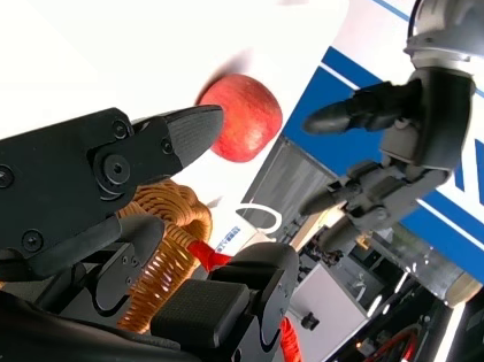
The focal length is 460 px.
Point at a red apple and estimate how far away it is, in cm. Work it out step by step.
Pixel: (252, 112)
Opposite edges: (209, 88), (266, 145)
Apparent span = √((266 - 209)² + (145 - 88)²) = 81 px
Actual span ≈ 7.5 cm
Distance = focal length × actual span / apparent span = 460 × 7.5 / 81 = 42.6 cm
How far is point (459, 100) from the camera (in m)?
0.338
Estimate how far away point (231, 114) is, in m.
0.410
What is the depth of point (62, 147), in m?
0.083
